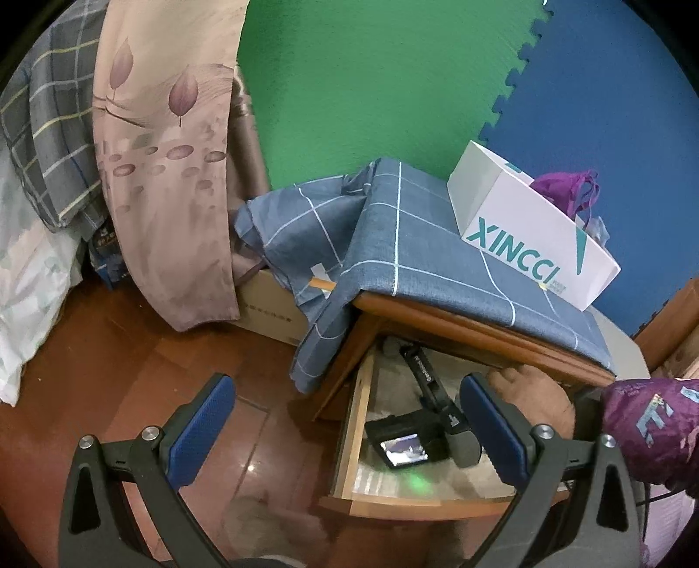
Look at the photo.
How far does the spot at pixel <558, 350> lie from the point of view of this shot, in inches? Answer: 9.7 inches
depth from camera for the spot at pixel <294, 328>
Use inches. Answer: 25.5 inches
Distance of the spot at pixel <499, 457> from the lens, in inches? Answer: 2.6 inches
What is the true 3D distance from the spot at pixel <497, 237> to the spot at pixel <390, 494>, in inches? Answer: 14.9 inches
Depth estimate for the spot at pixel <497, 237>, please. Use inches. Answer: 12.4 inches
